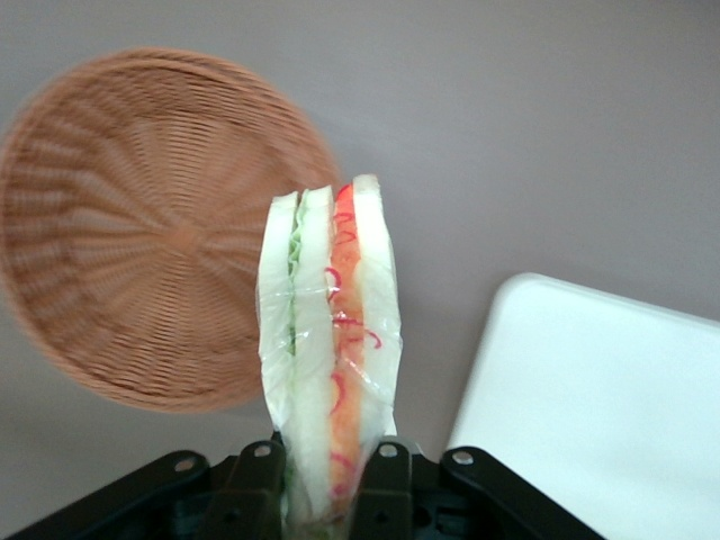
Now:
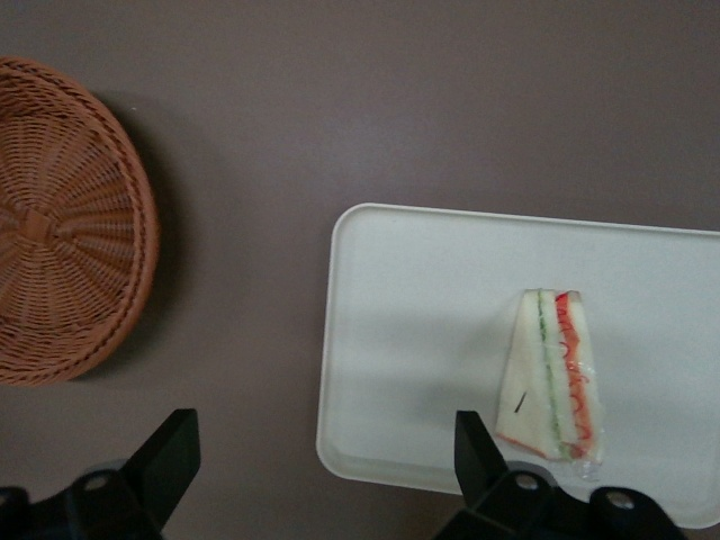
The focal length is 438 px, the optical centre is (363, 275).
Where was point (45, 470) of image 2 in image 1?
hidden
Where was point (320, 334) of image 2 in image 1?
[458, 387]
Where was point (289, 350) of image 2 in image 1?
[426, 398]
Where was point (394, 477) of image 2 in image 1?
hidden
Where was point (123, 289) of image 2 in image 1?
hidden
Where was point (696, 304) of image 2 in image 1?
out of view
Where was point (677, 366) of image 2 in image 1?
out of view
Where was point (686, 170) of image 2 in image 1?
out of view
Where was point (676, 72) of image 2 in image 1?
out of view
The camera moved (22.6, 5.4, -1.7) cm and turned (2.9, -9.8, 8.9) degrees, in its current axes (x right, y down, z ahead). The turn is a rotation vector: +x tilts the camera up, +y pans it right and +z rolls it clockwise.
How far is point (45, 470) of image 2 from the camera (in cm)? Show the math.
Match in image 1: hidden, so can't triangulate
Depth ≈ 47.1 cm
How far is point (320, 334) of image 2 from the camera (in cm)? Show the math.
Match in image 1: (458, 387)
Lens distortion: small
Corrected for the turn = (458, 387) rotated by (-2.9, 9.8, -8.9) degrees = (562, 395)
Parallax in x = 562 - 320 = 242 px
Pixels from centre = 562 - 363 = 199 px
Depth = (focal length · move right - pixels from centre · move ahead) / parallax = (438 · 22.6 - 199 · (-1.7)) / 242 = (9898.8 - (-338.3)) / 242 = 10237.1 / 242 = 42.3 cm
